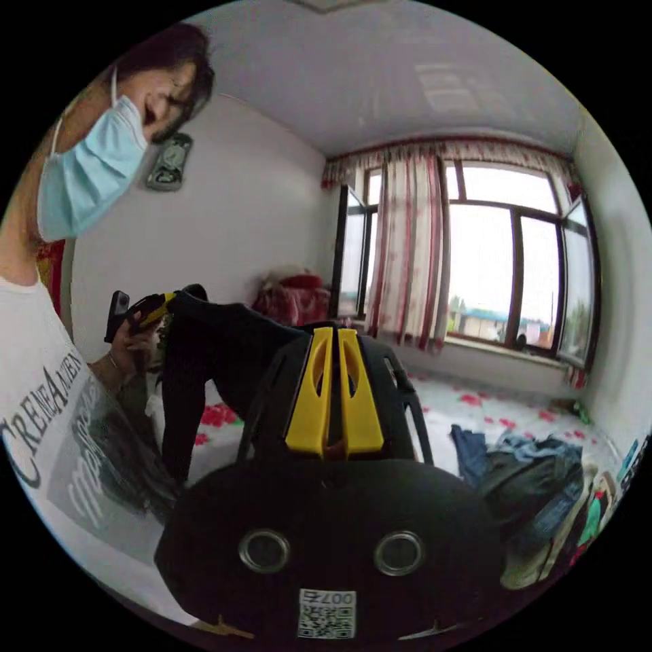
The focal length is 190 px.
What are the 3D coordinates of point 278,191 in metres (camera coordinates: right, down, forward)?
(-0.660, -1.886, 2.090)

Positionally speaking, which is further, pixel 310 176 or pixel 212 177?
pixel 310 176

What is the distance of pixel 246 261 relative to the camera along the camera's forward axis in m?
2.079

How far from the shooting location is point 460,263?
202.2 cm

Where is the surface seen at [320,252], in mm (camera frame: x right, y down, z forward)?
(-109, -1298, 2952)

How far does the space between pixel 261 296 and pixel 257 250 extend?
0.575 m

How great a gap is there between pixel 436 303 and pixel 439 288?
184 mm

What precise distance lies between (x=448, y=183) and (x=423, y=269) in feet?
4.559

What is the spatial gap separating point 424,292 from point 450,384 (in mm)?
1160

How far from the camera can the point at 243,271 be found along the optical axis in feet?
6.818

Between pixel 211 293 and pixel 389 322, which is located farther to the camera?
pixel 389 322

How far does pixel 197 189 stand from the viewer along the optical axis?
1.353 m

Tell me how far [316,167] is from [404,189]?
4.844 feet

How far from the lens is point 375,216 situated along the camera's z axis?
2.664 metres

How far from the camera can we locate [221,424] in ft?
3.524

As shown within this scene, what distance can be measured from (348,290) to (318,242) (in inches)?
37.26

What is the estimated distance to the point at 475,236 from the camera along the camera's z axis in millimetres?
1846

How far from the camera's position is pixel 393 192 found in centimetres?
219.0

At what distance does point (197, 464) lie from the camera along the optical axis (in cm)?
73.7

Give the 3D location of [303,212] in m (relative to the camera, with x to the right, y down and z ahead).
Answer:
(-0.361, -1.784, 2.493)

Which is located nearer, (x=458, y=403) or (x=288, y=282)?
(x=458, y=403)
